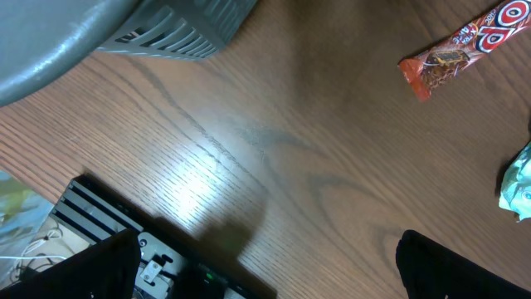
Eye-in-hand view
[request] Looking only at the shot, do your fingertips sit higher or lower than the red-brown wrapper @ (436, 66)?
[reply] Lower
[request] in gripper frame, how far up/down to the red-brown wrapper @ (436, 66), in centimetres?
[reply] 2.4cm up
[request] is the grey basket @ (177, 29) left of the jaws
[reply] Yes
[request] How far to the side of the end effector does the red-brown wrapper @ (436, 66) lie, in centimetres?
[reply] 19.1cm right
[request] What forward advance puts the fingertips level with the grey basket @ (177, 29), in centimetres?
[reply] Approximately 8.6cm
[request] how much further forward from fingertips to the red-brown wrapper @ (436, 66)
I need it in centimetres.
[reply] Approximately 24.5cm
